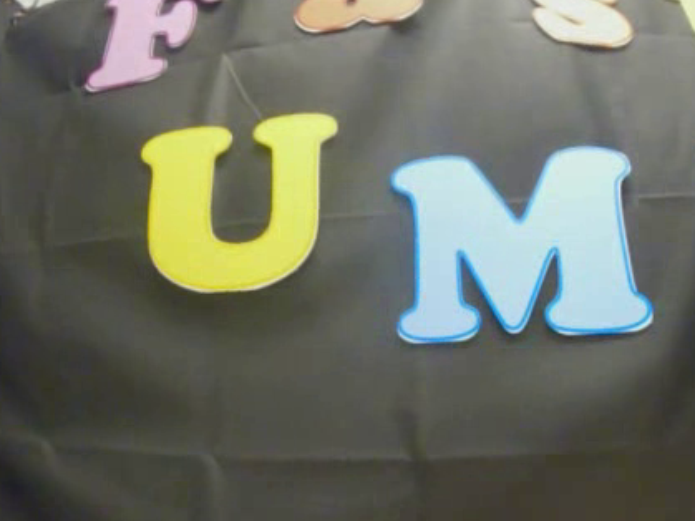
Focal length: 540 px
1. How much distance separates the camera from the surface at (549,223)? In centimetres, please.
84.7cm
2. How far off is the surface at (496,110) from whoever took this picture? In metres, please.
0.927m
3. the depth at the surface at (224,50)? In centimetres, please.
101.8cm
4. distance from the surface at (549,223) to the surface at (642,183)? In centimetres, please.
21.1cm
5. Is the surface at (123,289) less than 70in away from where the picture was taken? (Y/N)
Y
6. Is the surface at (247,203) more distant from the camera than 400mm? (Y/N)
Y
